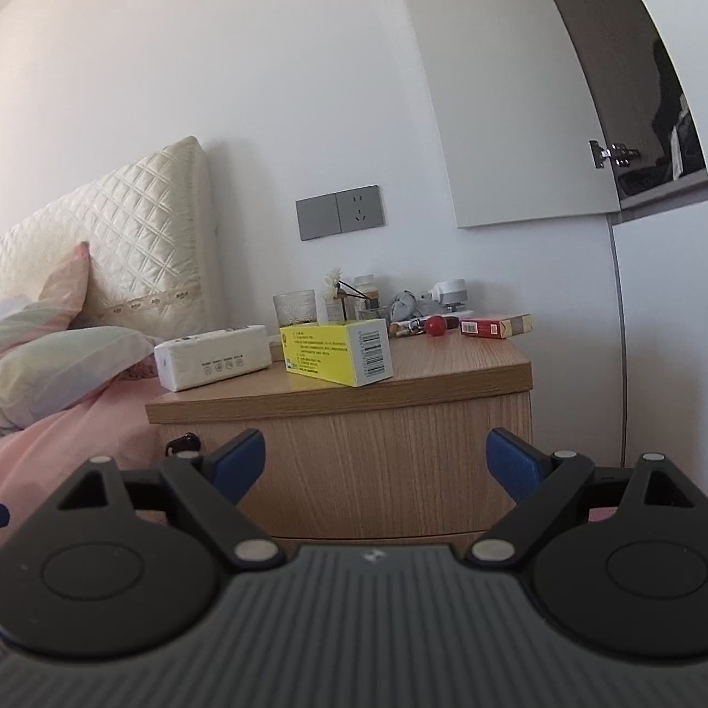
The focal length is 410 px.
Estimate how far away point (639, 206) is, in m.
0.62
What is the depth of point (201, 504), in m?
0.07
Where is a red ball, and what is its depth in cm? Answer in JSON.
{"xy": [434, 325], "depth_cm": 56.4}
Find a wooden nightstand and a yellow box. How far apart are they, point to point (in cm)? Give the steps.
Wooden nightstand: pixel (376, 463), depth ≈ 36.5 cm
Yellow box: pixel (352, 355), depth ≈ 33.1 cm
Gap in the image plane ≈ 10.4 cm
Depth gap = 36.5 − 33.1 = 3.4 cm
Distance = √(gap in the image plane² + depth gap²) = √(10.4² + 3.4²) = 10.9 cm
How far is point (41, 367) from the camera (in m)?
0.42
